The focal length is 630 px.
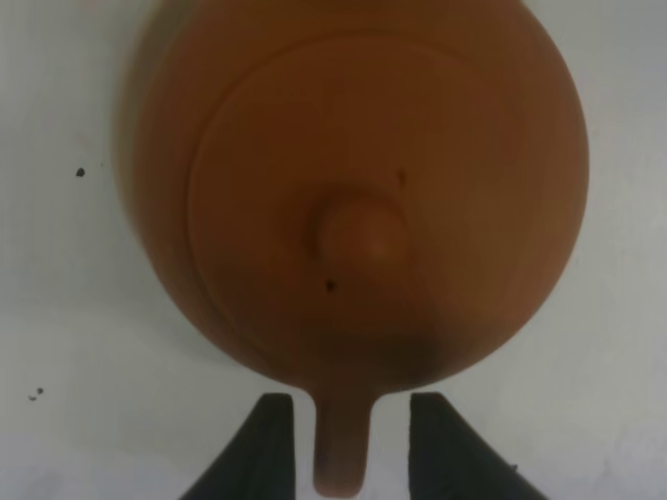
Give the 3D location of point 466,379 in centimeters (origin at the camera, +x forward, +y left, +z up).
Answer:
(19.8, -4.2, -4.1)

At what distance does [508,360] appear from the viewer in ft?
0.642

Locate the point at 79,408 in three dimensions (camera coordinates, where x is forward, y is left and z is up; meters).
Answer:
(0.195, 0.077, -0.049)

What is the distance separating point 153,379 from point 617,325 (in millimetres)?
139

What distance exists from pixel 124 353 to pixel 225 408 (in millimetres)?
34

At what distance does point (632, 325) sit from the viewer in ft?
0.624

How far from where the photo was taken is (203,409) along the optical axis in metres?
0.195

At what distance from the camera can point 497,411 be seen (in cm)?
20.2

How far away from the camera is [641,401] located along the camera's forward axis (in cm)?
20.0

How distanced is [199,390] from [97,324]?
1.40 inches

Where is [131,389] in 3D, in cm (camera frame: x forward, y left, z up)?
(19.2, 6.0, -4.2)

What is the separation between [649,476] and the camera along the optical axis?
8.17 inches

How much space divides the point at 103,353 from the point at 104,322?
1.1 centimetres

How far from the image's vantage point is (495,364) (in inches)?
7.72

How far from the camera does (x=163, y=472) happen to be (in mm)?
202

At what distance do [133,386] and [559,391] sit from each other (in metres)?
0.131

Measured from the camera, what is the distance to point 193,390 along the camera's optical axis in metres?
0.193

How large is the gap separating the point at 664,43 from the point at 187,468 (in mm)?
182
